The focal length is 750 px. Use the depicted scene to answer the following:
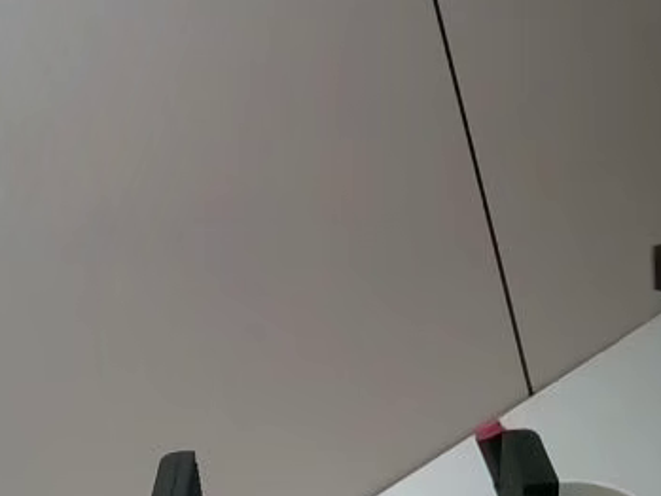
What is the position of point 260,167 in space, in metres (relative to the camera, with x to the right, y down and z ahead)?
(-0.045, -0.052, 0.481)

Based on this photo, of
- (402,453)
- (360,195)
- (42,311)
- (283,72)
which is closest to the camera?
(42,311)

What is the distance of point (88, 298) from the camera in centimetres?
44.0

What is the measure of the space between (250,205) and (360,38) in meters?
0.136

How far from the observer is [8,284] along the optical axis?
417mm

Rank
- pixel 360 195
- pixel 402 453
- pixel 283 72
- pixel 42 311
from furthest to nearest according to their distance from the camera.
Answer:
pixel 402 453 > pixel 360 195 > pixel 283 72 > pixel 42 311

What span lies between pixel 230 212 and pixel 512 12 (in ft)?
0.875

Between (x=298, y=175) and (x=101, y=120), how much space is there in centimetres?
13.2

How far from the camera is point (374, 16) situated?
503mm

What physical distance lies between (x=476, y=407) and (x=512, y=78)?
0.259 meters

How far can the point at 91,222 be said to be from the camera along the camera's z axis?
43.5 cm

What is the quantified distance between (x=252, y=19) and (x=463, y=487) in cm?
35.5

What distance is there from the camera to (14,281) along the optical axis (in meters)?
0.419

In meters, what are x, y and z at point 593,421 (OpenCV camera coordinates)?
(0.198, 0.130, 0.568)

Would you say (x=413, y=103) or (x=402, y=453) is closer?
(x=413, y=103)

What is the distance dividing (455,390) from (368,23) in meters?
0.286

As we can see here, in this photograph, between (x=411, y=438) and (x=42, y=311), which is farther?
(x=411, y=438)

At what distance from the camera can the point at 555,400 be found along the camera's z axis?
1.984 feet

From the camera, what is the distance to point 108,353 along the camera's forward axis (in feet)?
1.481

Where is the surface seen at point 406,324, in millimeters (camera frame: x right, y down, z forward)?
(56, 56, 554)

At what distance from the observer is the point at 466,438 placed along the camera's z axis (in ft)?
1.958

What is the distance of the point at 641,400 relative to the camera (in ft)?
1.894
